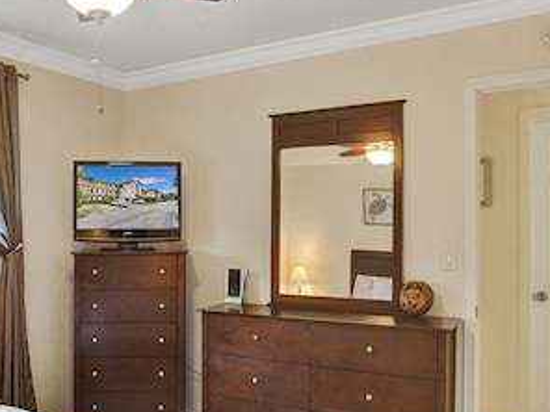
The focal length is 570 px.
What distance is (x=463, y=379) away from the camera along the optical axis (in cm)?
314

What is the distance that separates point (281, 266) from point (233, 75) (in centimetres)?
132

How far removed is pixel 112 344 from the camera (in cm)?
345

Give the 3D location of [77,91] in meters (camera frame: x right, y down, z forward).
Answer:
(-1.38, -0.78, 3.89)

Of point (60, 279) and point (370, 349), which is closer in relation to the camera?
point (370, 349)

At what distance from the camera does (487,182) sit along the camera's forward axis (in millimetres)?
4076

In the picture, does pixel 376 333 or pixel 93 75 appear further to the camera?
pixel 93 75

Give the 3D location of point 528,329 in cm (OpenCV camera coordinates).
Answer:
(162, 82, 396)

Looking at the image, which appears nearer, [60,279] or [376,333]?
[376,333]

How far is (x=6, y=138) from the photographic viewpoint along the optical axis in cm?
325

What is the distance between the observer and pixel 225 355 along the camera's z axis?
3.27 m

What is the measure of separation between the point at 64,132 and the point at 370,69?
199 cm

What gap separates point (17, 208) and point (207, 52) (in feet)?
5.16

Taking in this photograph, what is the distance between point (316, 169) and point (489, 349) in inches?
67.8

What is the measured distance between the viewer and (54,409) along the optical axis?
3.56 metres

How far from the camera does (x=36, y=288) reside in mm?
3495

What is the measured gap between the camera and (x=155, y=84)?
4163 millimetres

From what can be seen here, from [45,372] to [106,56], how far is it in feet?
6.97

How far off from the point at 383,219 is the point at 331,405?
1098mm

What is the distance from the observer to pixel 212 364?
330cm

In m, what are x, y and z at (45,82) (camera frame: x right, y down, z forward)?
(-1.50, -0.80, 3.65)
